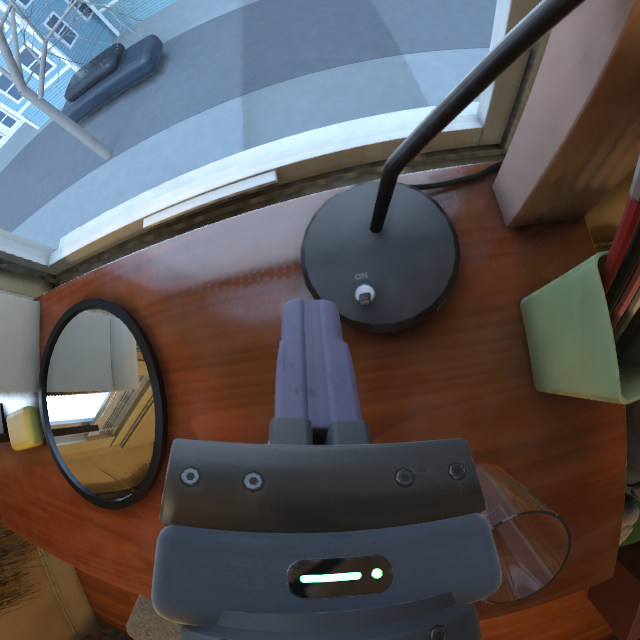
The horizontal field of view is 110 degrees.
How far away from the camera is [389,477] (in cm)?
6.4

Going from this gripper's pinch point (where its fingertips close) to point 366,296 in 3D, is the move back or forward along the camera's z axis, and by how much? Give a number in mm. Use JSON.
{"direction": "forward", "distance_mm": 135}

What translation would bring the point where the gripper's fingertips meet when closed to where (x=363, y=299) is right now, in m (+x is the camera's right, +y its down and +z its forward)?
(0.039, -0.014, 0.131)

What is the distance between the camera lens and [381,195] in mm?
228

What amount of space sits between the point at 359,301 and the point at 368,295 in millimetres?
11

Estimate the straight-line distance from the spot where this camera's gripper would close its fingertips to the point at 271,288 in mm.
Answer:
216

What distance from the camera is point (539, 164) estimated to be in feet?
0.620

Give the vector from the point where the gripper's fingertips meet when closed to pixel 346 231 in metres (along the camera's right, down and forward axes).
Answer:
(0.029, -0.080, 0.168)

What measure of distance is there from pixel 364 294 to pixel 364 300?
1.4 cm

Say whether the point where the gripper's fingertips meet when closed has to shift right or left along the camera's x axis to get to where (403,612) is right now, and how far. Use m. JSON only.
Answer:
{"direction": "right", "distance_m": 0.017}

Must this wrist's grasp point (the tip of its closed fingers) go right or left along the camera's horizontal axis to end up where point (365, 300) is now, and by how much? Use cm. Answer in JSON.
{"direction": "right", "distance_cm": 4.0}

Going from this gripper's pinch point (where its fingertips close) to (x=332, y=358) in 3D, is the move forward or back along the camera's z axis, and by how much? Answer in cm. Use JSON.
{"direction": "back", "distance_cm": 2.9}

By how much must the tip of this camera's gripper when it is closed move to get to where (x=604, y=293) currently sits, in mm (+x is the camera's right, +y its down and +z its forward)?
(166, -13, 10)

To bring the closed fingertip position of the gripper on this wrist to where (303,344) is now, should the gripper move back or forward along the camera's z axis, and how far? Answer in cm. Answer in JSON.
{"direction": "back", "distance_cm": 2.5}

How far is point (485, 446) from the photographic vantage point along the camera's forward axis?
0.879 feet

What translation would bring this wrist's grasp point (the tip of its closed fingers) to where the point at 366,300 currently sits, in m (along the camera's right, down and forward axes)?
(0.041, -0.014, 0.131)

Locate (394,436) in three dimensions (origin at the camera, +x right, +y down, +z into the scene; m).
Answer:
(0.069, 0.108, 0.290)

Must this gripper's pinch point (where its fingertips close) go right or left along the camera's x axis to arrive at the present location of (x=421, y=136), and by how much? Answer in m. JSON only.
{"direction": "right", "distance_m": 0.062}

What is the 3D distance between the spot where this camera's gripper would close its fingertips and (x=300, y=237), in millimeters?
226
